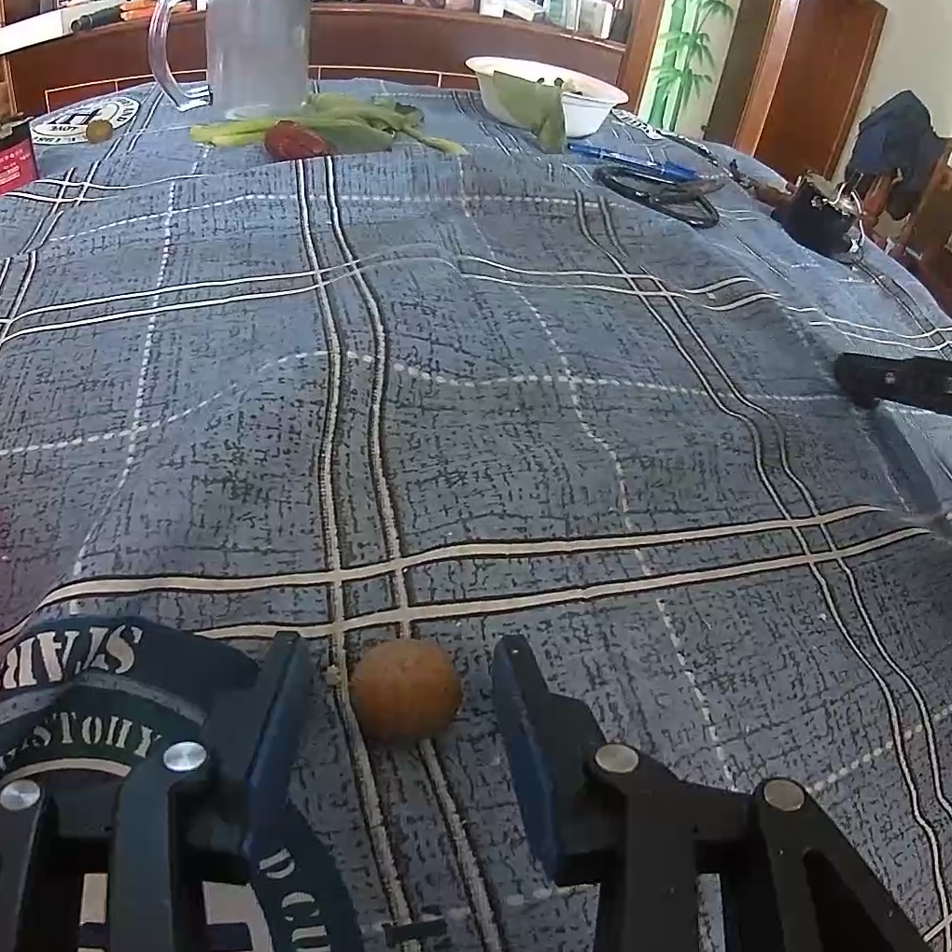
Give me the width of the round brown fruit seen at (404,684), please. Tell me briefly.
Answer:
The round brown fruit seen at (404,684) measures 2.2 centimetres across.
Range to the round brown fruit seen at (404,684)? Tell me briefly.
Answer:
The round brown fruit seen at (404,684) sits 10.8 centimetres from the camera.
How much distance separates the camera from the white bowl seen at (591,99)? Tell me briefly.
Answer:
The distance from the camera to the white bowl seen at (591,99) is 36.9 centimetres.
